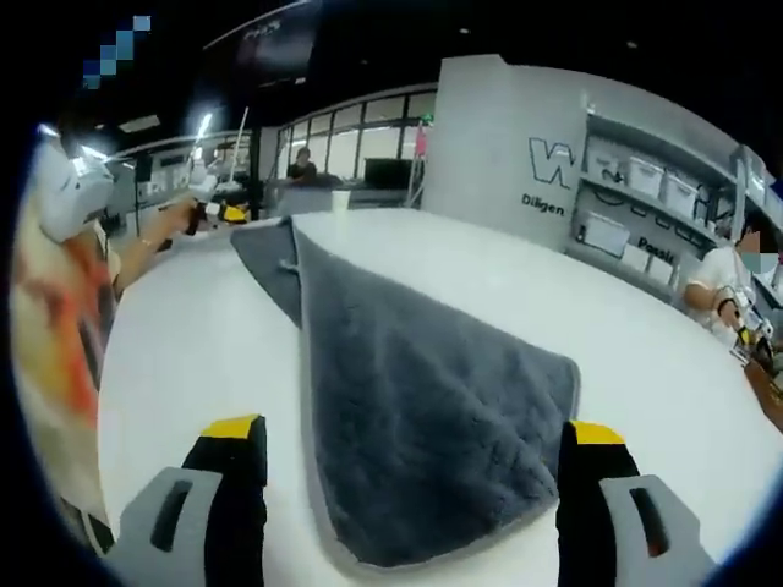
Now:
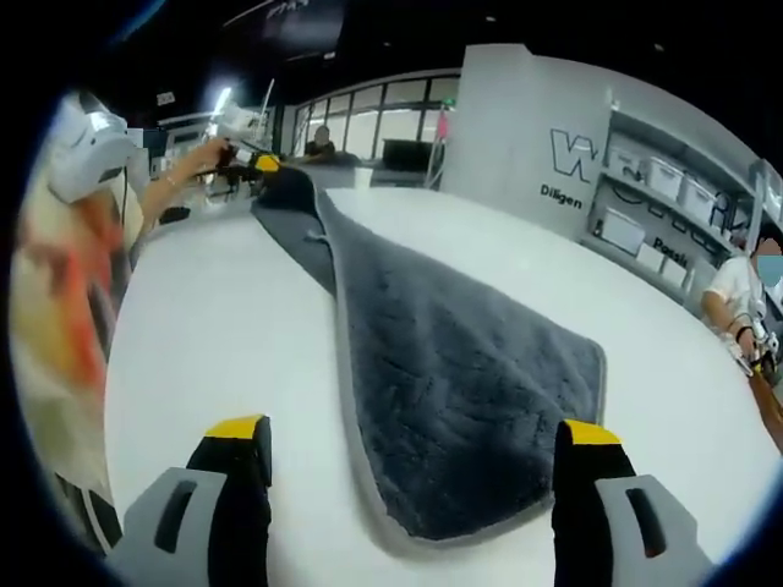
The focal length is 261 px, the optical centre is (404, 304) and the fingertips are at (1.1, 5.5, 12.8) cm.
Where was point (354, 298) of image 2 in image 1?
[317, 333]
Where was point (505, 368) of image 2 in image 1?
[462, 399]
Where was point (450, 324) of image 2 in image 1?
[409, 357]
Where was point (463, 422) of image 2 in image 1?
[416, 455]
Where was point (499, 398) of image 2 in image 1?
[453, 430]
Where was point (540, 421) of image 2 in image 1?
[494, 453]
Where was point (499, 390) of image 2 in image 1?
[454, 423]
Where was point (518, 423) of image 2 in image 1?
[471, 455]
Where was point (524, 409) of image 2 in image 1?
[478, 440]
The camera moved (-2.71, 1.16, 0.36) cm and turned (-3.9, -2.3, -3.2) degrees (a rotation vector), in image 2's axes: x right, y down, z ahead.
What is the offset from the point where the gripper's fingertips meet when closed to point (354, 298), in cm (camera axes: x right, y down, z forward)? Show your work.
Same point in image 1: (317, 333)
Lens distortion: too large to triangulate
Depth by eye ≈ 24.7 cm
Right of the camera = (x - centre x) * depth / focal length = (354 - 404) * 24.7 / 261 = -4.7 cm
Down from the camera = (y - centre y) * depth / focal length = (298 - 304) * 24.7 / 261 = -0.6 cm
From the fingertips = (right, down, depth) - fingertips = (-4.7, -0.6, 24.7) - (1.1, 5.5, 12.8) = (-5.8, -6.1, 11.9) cm
Would closing now pinch that exact spot? no
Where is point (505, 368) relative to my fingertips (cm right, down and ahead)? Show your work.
Same point in image 1: (462, 399)
Lens distortion: too large to triangulate
Depth by eye ≈ 18.0 cm
Right of the camera ≈ 7.6 cm
Down from the camera ≈ 4.8 cm
From the fingertips = (right, down, depth) - fingertips = (7.6, 4.8, 18.0) - (1.1, 5.5, 12.8) = (6.5, -0.7, 5.2) cm
Would closing now pinch that exact spot? no
